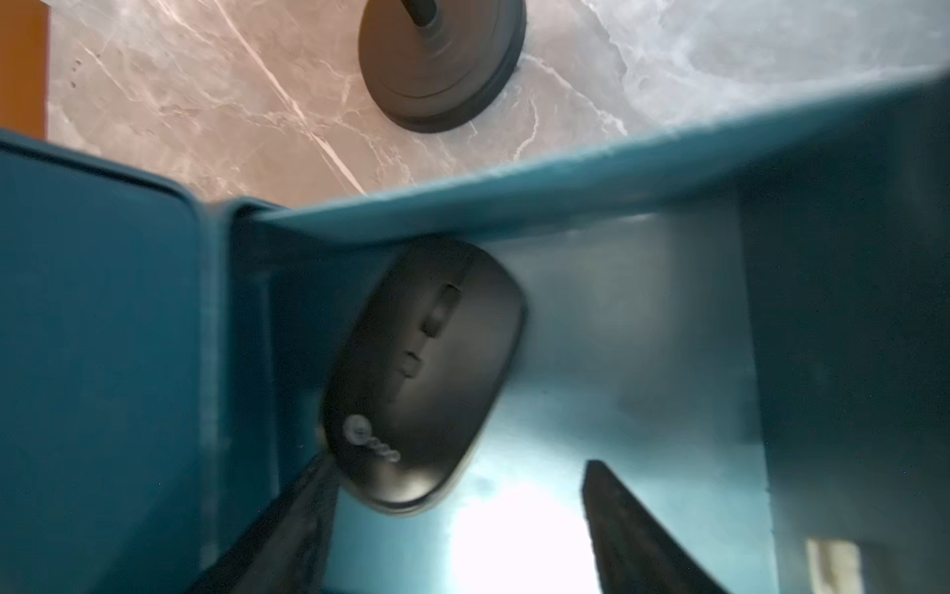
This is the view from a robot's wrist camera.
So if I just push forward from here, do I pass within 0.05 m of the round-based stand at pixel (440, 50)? No.
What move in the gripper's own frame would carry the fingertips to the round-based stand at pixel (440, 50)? Left by 0.017 m; up by 0.119 m; forward by 0.183 m.
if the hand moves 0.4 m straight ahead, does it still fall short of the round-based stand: No.
